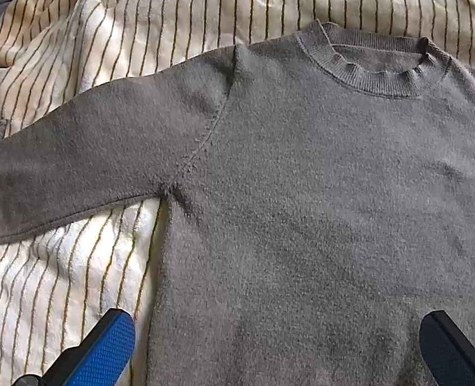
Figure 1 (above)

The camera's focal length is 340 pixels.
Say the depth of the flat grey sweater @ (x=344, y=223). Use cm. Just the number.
26.8
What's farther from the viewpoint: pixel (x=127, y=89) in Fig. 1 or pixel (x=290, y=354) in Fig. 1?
pixel (x=127, y=89) in Fig. 1
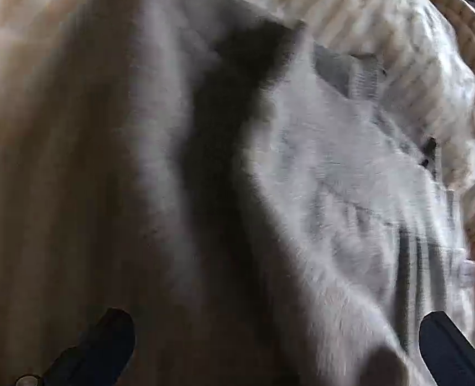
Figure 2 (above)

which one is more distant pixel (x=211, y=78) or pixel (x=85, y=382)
pixel (x=211, y=78)
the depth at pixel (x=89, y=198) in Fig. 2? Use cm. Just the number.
11.1
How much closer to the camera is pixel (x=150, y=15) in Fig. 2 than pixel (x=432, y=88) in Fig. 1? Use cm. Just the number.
18.4
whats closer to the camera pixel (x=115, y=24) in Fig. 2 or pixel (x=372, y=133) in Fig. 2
pixel (x=115, y=24) in Fig. 2
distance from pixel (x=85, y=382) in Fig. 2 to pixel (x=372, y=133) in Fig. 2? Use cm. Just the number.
23.8
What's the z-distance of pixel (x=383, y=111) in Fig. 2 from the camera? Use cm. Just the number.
25.7
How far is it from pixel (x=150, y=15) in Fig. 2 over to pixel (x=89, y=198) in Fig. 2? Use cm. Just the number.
7.5
